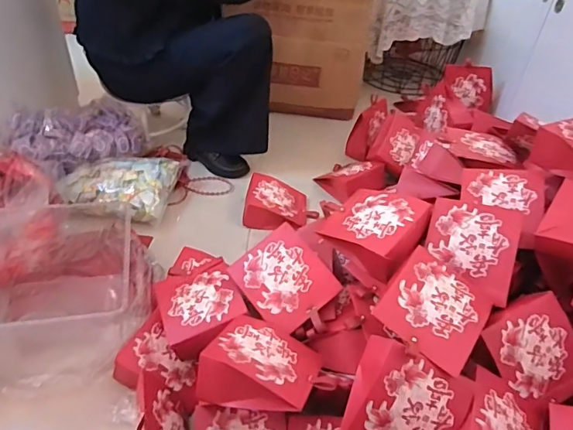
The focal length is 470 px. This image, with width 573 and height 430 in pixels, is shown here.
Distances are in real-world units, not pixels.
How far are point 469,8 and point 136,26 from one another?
118.3 cm

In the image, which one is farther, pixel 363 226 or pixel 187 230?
pixel 187 230

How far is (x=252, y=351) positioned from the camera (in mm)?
756

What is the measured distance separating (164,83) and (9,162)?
450mm

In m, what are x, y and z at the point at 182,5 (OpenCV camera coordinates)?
(-0.294, -0.591, 1.321)

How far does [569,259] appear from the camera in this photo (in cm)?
78.5

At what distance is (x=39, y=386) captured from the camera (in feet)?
2.95

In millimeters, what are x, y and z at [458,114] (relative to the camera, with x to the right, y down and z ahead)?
(535, -313, 1461)

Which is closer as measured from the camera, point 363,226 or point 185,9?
point 363,226

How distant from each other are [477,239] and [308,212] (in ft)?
1.86

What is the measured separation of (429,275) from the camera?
762 millimetres

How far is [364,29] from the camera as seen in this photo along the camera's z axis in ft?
5.18

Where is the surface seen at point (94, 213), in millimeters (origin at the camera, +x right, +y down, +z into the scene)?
(-480, -5, 1167)

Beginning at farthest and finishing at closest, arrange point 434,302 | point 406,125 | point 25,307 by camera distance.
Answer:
1. point 406,125
2. point 25,307
3. point 434,302

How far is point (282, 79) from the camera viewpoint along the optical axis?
1663 millimetres

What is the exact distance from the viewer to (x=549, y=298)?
2.563ft

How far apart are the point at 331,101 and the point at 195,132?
54.0 cm

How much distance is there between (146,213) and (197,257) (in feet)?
0.81

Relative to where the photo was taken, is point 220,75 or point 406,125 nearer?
point 220,75

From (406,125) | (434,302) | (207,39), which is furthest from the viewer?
(406,125)

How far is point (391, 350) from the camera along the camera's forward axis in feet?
2.22

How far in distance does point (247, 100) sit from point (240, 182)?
24.6 centimetres

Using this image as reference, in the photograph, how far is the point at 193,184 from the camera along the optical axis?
1.41 metres
